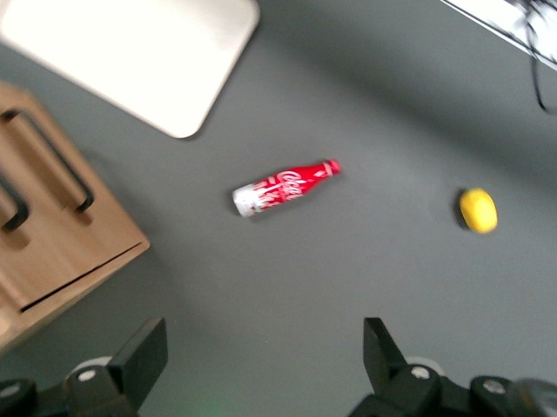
Find how much deeper the point at x=203, y=179 is than the point at x=49, y=180 in this image. (in cm) Answer in a sentence. -> With the point at x=49, y=180 set to zero depth, the point at x=203, y=179 sits at 14.5 centimetres.
For this image, determine the depth of the point at x=330, y=19. (in cm) Answer in a sentence. -> The distance from the camera to the point at x=330, y=19 is 58.3 centimetres.
Could you estimate how far the point at x=435, y=141 is from the camera, in cm? Answer in a sentence. -> The point at x=435, y=141 lies at roughly 62.2 centimetres from the camera.
Is the distance from the camera to the point at x=79, y=178 greater than the distance to the point at x=377, y=108? -> No
Give me the range from the camera to the point at x=325, y=401. (in cm) Answer in a sentence. -> From the lens, the point at x=325, y=401 is about 69.7 centimetres away.
